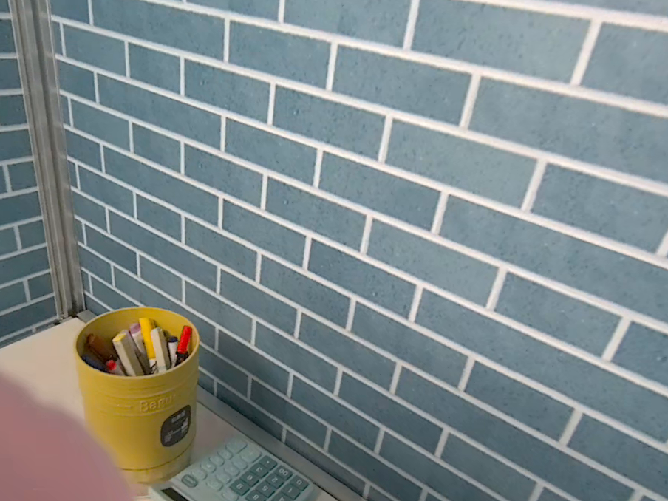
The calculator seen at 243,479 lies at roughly 511 mm from the camera.
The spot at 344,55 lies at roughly 444 mm from the camera.
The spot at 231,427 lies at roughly 597 mm from the camera.
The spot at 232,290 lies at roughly 594 mm from the camera.
